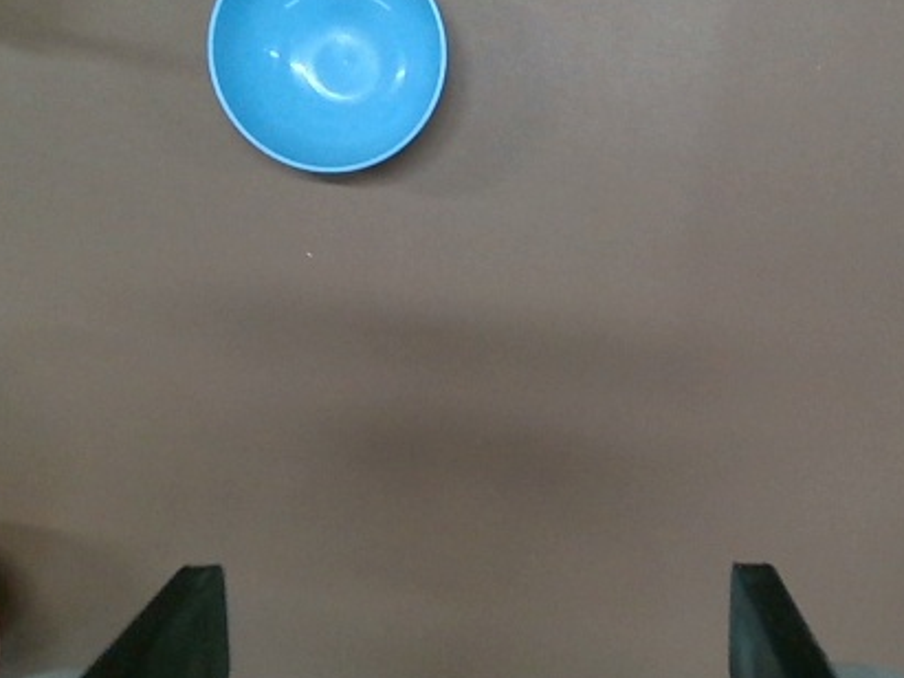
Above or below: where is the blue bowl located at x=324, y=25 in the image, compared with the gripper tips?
The blue bowl located at x=324, y=25 appears above the gripper tips in the image.

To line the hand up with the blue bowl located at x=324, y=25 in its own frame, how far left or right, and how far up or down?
It's 11.7 cm left and 17.3 cm up in the gripper's frame.

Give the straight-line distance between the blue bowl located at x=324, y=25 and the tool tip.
Close to 42.0 cm.

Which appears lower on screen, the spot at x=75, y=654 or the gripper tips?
In the camera image, the spot at x=75, y=654 appears lower than the gripper tips.

